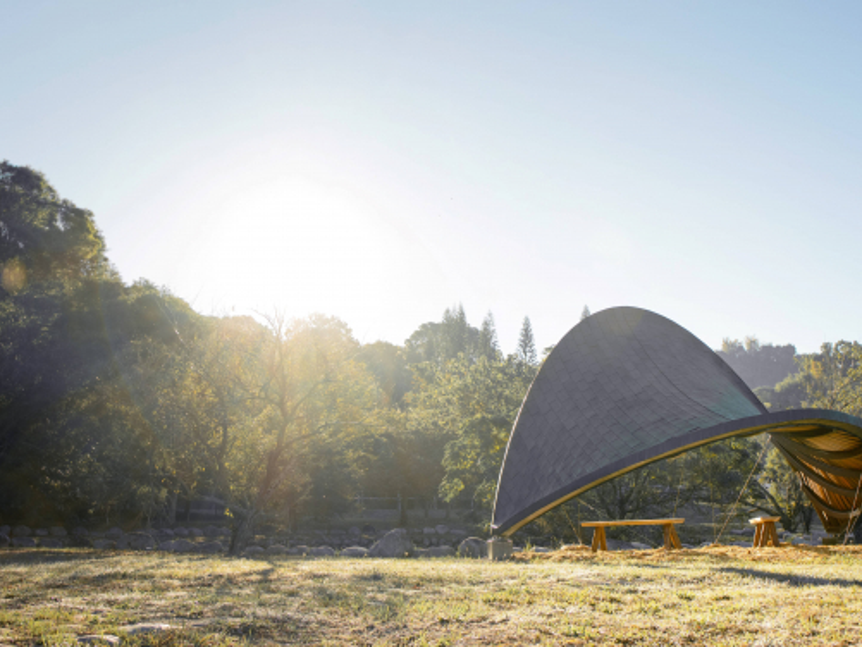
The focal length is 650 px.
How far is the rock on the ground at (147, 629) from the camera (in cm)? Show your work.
Opposite edges: (120, 630), (172, 625)
True size ≈ 38.2 cm
Size in pixels = sqrt((172 - 120)^2 + (630 - 625)^2) = 52 px
Distance = focal length * true size / size in pixels = 650 * 38.2 / 52 = 477.5 cm
